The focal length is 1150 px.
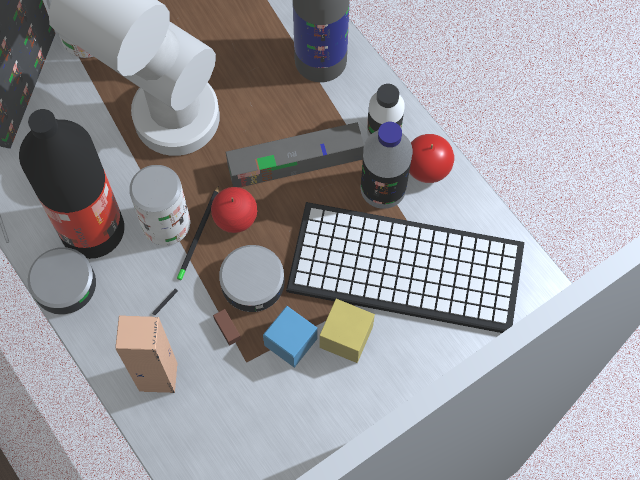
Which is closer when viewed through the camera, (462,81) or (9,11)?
(9,11)

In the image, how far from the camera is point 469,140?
8.693ft

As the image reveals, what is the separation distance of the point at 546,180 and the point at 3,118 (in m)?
1.408

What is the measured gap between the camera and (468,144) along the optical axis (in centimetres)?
264.6

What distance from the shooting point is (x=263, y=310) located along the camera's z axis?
5.015ft

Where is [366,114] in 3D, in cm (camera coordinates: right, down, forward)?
(6.6, -17.9, 164.0)

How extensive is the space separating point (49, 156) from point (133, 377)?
297 mm

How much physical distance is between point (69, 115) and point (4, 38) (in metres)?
0.166

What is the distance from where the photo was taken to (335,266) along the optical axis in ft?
5.033

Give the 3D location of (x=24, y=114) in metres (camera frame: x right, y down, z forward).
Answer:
(-0.420, -0.179, 1.639)

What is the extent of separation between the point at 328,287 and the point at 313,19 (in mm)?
353

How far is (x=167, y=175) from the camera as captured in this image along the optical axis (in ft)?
4.817

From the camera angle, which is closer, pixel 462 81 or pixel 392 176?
pixel 392 176

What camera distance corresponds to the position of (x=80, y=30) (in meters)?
1.278

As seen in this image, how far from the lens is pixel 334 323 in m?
1.465

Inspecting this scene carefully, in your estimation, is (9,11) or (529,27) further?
(529,27)

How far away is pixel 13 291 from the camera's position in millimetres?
2509
